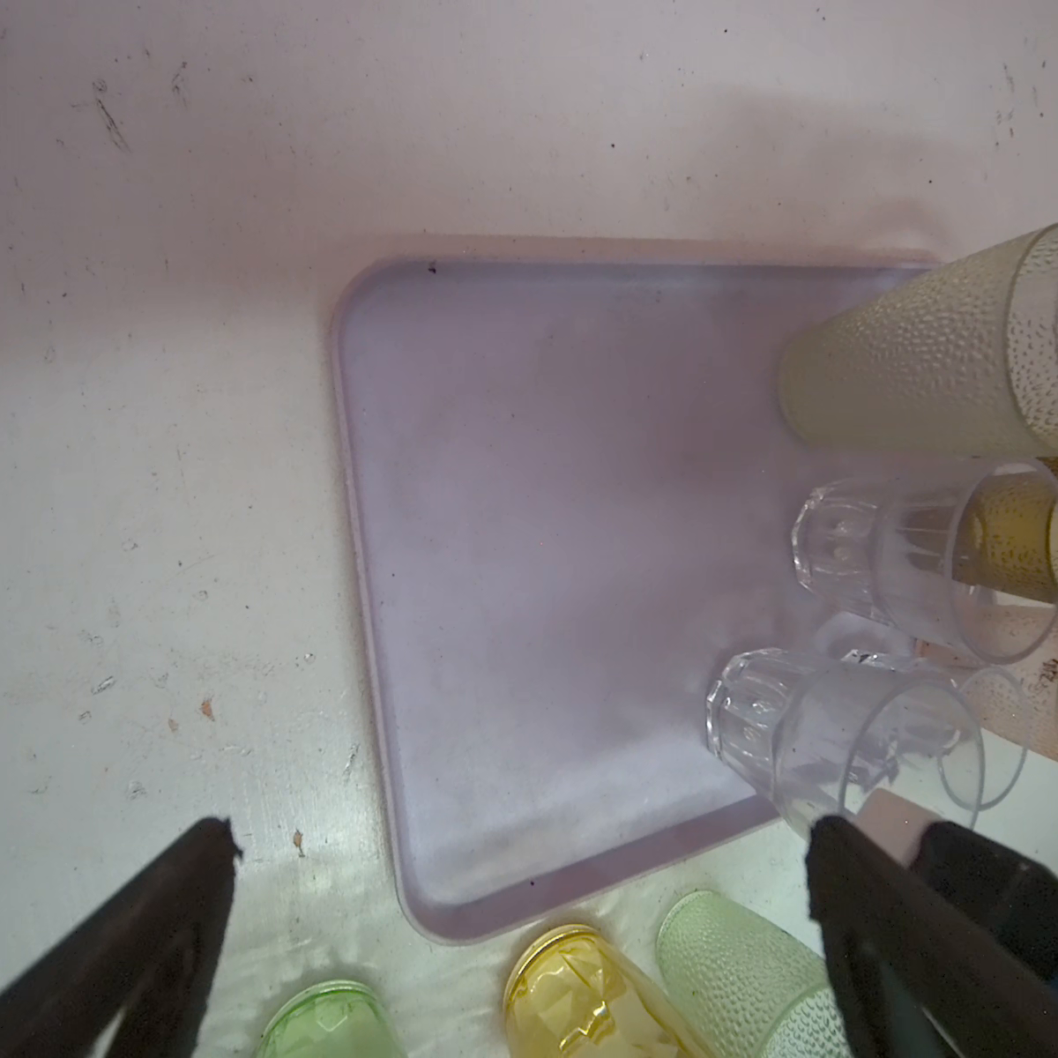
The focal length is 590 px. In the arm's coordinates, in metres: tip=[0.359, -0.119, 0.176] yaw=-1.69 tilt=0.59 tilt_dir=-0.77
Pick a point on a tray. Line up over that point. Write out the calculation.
Tray: pixel (582, 475)
Going straight down, the gripper lands at: (373, 650)
Error right in the picture ~ 0.095 m
Error up in the picture ~ 0.067 m
Picture right, in the arm's axes = (cos(yaw), sin(yaw)) = (cos(-1.69), sin(-1.69)) = (-0.119, -0.993)
Picture up, in the arm's axes = (-sin(yaw), cos(yaw)) = (0.993, -0.119)
Move = error right * picture right + error up * picture up = 0.095 * (-0.119, -0.993) + 0.067 * (0.993, -0.119) = (0.055, -0.102) m
Goal = tip + move = (0.359, -0.119) + (0.055, -0.102) = (0.414, -0.221) m
Distance to move = sqrt(0.055**2 + (-0.102)**2) = 0.116 m
Already lined up (within 0.02 m)? 0.116 >= 0.02, so no
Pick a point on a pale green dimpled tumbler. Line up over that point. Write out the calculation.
Pale green dimpled tumbler: pixel (741, 975)
Going straight down, the gripper lands at: (373, 650)
Error right in the picture ~ 0.150 m
Error up in the picture ~ -0.138 m
Picture right, in the arm's axes = (cos(yaw), sin(yaw)) = (cos(-1.69), sin(-1.69)) = (-0.119, -0.993)
Picture up, in the arm's axes = (-sin(yaw), cos(yaw)) = (0.993, -0.119)
Move = error right * picture right + error up * picture up = 0.150 * (-0.119, -0.993) + (-0.138) * (0.993, -0.119) = (-0.155, -0.133) m
Goal = tip + move = (0.359, -0.119) + (-0.155, -0.133) = (0.204, -0.252) m
Distance to move = sqrt((-0.155)**2 + (-0.133)**2) = 0.204 m
Already lined up (within 0.02 m)? 0.204 >= 0.02, so no
